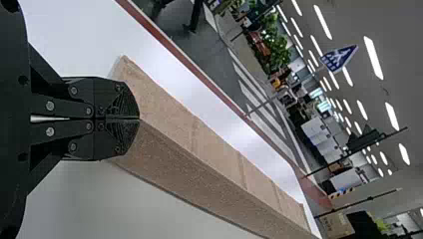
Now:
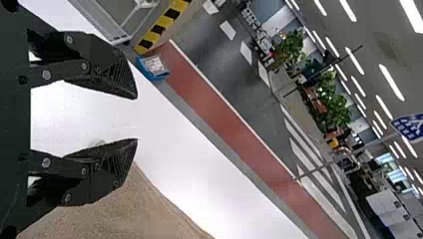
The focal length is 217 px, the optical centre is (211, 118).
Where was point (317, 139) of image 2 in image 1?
[263, 81]
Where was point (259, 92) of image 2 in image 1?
[208, 37]
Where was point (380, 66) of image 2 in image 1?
[314, 6]
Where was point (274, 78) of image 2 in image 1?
[221, 22]
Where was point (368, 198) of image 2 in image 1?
[302, 126]
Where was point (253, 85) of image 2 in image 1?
[202, 29]
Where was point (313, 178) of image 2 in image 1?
[259, 113]
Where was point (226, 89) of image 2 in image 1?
[176, 34]
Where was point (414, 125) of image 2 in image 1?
[335, 59]
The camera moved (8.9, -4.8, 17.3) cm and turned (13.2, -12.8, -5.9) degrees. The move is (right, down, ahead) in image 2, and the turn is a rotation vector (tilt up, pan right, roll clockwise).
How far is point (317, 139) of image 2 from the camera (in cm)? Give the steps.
In image 1: (263, 81)
Lens distortion: small
Without the rotation = (263, 81) rotated by (-13.2, 12.8, 5.9) degrees = (319, 139)
Disparity in x = 319 - 317 = 2 px, too small to triangulate
Depth ~ 774.2 cm
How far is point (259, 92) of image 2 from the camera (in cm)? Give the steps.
In image 1: (208, 37)
Lens distortion: small
Without the rotation = (208, 37) rotated by (-13.2, 12.8, 5.9) degrees = (262, 92)
Disparity in x = 262 - 259 = 3 px, too small to triangulate
Depth ~ 524.8 cm
